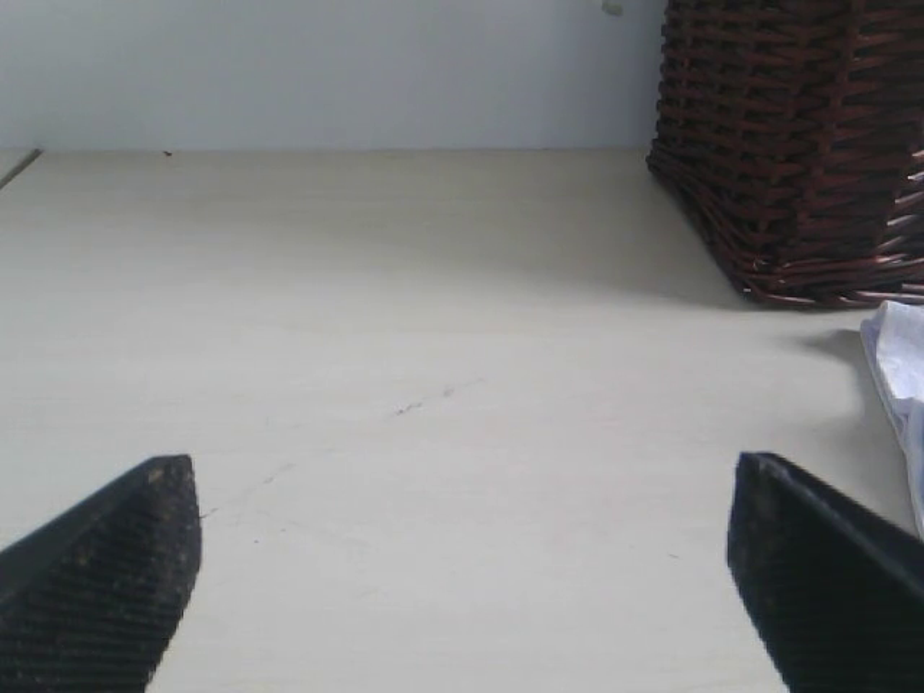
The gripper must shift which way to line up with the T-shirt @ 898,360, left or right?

Right

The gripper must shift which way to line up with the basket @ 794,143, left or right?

Right

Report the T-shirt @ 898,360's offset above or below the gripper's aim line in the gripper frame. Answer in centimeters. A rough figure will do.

10 cm down

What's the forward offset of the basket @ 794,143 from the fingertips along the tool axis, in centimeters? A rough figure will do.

31 cm

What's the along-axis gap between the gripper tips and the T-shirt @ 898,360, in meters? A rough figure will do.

0.27 m

